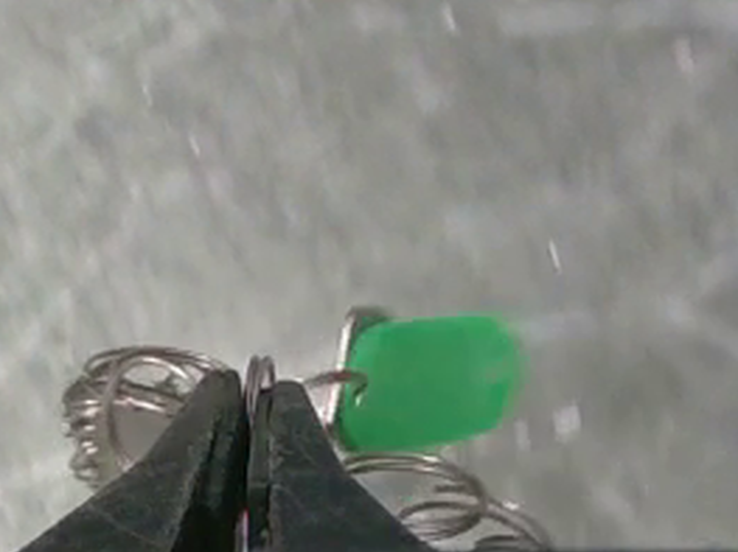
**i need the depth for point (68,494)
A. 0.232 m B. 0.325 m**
B

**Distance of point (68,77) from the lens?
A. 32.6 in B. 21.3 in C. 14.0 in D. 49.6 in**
C

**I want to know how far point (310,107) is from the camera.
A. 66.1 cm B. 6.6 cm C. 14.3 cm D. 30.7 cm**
D

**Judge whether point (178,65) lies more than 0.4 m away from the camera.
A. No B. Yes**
A

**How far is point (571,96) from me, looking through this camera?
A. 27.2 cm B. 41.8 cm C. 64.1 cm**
A

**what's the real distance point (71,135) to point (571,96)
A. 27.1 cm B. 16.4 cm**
B

